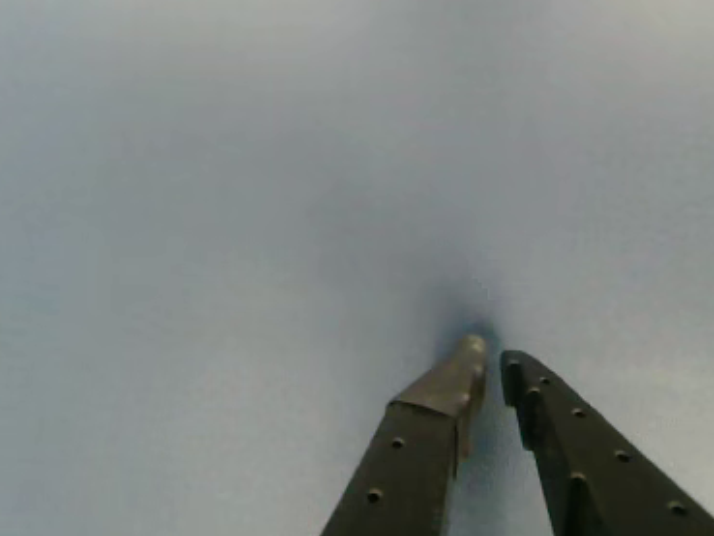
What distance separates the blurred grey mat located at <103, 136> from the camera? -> 141 mm
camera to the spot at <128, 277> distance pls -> 141 mm
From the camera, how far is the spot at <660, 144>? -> 110 mm
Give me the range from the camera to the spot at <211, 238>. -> 136 mm
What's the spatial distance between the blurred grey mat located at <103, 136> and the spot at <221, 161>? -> 35 mm
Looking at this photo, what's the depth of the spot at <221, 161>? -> 134 mm
